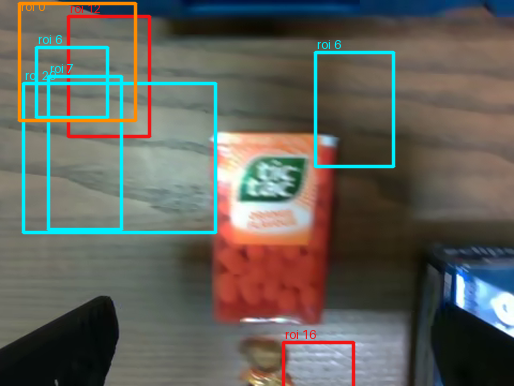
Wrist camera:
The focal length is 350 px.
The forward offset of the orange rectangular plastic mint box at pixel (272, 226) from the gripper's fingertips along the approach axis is 0.023 meters.
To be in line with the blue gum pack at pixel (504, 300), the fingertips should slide 0.071 meters right.
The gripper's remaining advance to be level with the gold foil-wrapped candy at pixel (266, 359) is 0.020 meters.
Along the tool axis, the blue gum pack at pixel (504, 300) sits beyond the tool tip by 0.013 meters.
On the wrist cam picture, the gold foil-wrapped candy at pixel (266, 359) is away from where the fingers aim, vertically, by 0.041 meters down.
